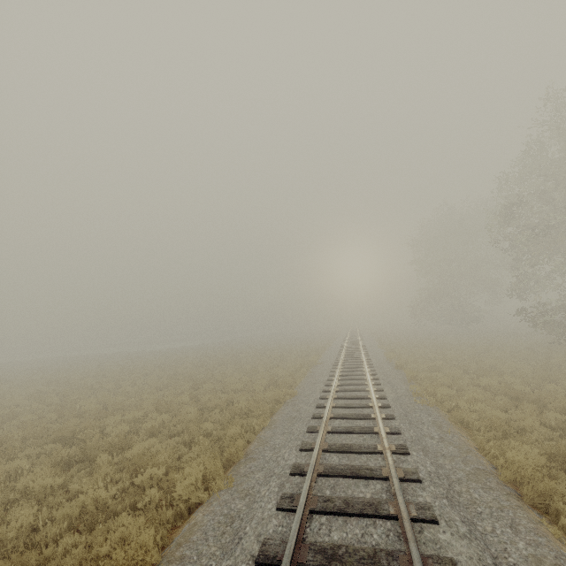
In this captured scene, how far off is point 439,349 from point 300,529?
843 inches

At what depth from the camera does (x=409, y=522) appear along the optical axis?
3963 millimetres

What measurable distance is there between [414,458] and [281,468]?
2.88 meters

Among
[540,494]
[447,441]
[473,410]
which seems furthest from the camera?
[473,410]

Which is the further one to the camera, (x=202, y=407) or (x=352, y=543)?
(x=202, y=407)

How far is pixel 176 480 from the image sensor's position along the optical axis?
624 centimetres

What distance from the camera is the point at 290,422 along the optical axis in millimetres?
9234

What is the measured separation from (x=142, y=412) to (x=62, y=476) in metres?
4.39

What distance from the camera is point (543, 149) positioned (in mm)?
20844

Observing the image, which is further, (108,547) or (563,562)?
(108,547)

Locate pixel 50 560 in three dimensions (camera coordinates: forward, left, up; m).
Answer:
(4.38, 3.60, -4.29)

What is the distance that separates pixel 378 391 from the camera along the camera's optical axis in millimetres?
11531

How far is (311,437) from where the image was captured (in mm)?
7582

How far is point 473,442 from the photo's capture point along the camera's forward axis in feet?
25.0

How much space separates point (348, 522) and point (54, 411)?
14739 millimetres

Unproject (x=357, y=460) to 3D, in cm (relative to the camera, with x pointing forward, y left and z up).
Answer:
(621, -164, -389)

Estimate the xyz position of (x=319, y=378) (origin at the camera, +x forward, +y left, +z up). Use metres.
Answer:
(15.59, -2.02, -5.24)

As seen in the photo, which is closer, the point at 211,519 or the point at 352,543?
the point at 352,543

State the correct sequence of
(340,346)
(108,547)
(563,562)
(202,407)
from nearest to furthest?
(563,562)
(108,547)
(202,407)
(340,346)

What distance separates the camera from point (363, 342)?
3148cm
